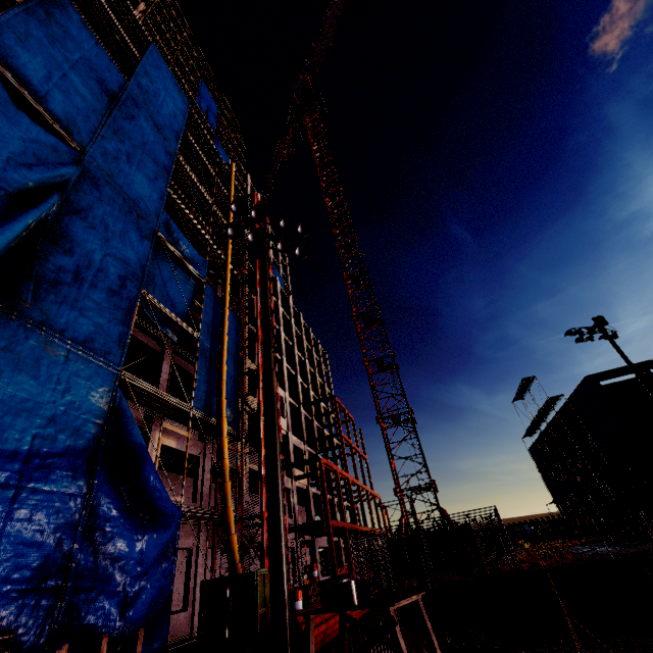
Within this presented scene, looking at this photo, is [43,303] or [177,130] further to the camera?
[177,130]

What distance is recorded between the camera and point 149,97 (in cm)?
1959

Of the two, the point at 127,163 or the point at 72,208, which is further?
the point at 127,163

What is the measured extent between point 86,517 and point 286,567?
21.5 ft

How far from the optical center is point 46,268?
10008 millimetres

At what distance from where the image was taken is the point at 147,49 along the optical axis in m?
21.3

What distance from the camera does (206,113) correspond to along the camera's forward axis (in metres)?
43.5

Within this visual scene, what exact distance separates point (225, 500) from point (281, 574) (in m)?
8.60

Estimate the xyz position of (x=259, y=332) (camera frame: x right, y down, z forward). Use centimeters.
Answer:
(-455, 38, 2222)

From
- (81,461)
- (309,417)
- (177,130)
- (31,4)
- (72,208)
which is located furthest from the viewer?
(309,417)

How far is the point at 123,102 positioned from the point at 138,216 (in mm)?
6884

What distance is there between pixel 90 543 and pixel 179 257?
13.0 metres

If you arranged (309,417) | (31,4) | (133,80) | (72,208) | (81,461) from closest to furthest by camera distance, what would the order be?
(81,461)
(72,208)
(31,4)
(133,80)
(309,417)

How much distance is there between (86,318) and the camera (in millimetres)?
10820

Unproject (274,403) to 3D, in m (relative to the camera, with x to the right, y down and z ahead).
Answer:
(-1.26, 1.88, 7.97)

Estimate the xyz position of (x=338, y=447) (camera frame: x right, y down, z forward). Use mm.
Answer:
(1286, 13250, 35781)

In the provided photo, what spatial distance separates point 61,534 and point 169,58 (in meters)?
44.8

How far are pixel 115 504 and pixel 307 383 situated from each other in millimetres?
31469

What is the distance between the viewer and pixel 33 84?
1164 centimetres

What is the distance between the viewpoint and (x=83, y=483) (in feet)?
30.0

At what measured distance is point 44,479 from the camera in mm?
8266

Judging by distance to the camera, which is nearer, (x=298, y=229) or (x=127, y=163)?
(x=298, y=229)

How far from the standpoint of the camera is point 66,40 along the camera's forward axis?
1405 cm
